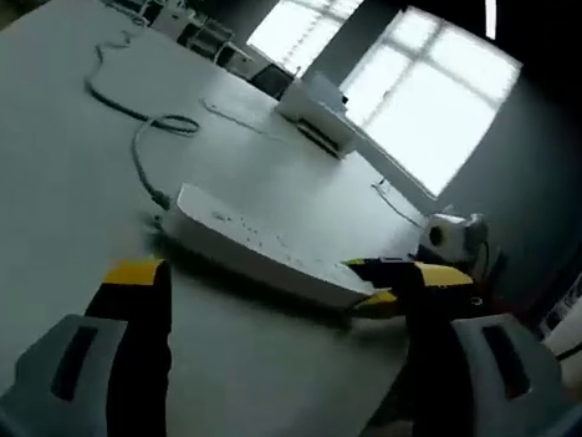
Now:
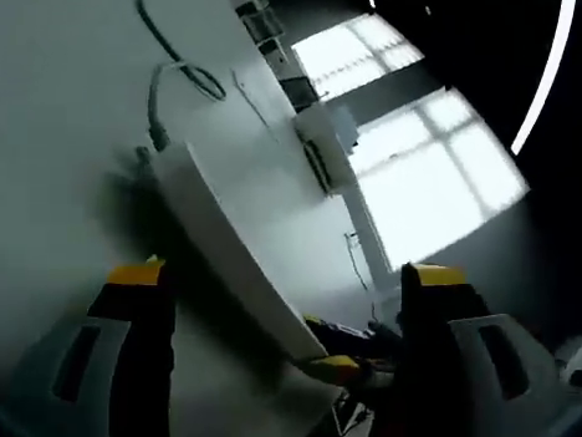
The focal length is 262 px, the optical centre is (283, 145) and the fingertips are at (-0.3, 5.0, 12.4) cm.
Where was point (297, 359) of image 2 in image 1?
[344, 307]
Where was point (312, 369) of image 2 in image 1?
[361, 311]
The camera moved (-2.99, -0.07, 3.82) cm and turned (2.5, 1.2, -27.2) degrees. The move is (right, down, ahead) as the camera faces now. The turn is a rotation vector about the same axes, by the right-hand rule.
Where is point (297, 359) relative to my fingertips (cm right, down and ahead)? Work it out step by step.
In image 1: (344, 307)
Lens distortion: too large to triangulate
Depth ~ 17.4 cm
Right of the camera ~ 1.3 cm
Down from the camera ~ 18.9 cm
Offset = (right, down, depth) - fingertips = (1.3, 18.9, 17.4) - (-0.3, 5.0, 12.4) = (1.6, 13.9, 5.0) cm
Between the fingers? no
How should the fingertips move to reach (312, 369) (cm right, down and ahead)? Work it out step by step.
In image 1: (361, 311)
Lens distortion: too large to triangulate
Depth ~ 16.8 cm
Right of the camera ~ 2.6 cm
Down from the camera ~ 19.9 cm
Offset = (right, down, depth) - fingertips = (2.6, 19.9, 16.8) - (-0.3, 5.0, 12.4) = (2.9, 14.9, 4.4) cm
Between the fingers? no
